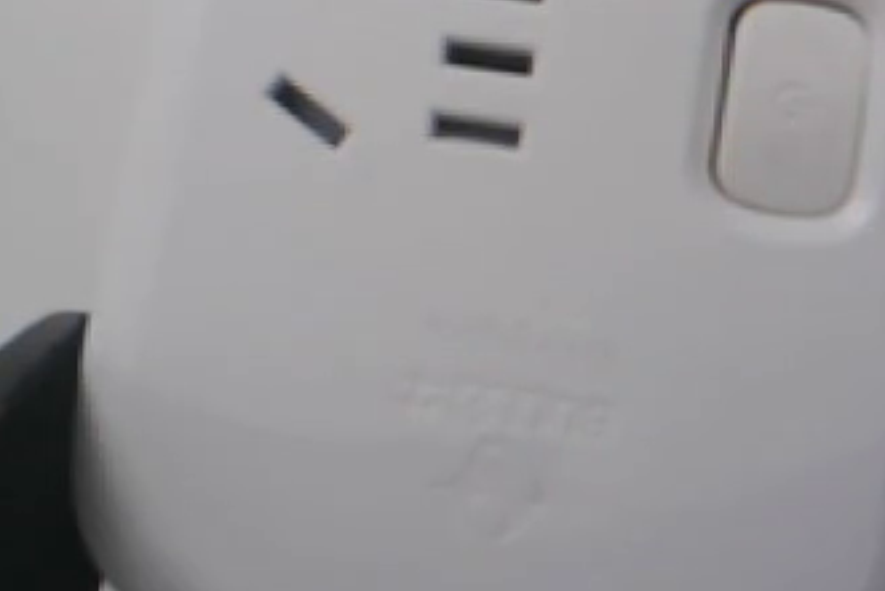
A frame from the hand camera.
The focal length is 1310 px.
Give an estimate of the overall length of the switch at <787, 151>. 1.7 cm
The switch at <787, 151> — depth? 10.3 cm
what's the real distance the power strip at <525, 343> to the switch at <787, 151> 2.5 cm
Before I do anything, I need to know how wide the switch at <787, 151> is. 1.1 cm
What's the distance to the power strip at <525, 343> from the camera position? 10.1 cm
